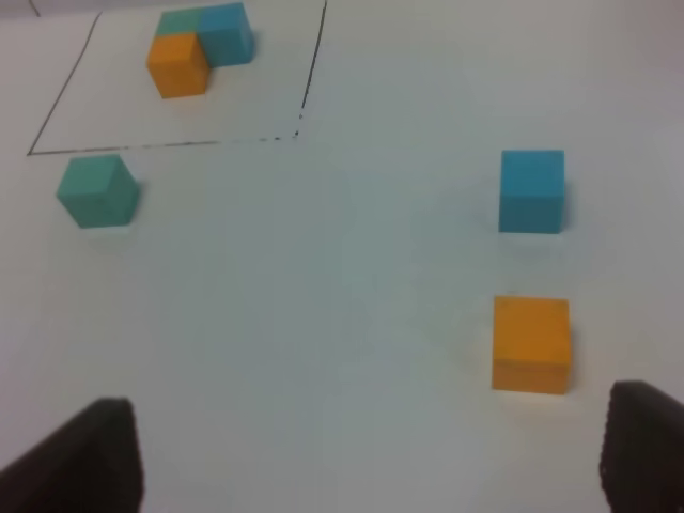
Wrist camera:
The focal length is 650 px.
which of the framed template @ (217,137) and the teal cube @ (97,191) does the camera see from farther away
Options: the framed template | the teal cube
the framed template
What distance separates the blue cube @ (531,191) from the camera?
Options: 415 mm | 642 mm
415 mm
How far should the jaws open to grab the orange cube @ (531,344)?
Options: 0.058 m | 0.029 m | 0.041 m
0.041 m
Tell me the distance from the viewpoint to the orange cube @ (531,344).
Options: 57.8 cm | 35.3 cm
35.3 cm
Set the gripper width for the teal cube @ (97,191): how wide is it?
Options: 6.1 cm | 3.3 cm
6.1 cm
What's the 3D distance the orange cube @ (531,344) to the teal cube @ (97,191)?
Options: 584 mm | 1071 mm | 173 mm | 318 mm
318 mm
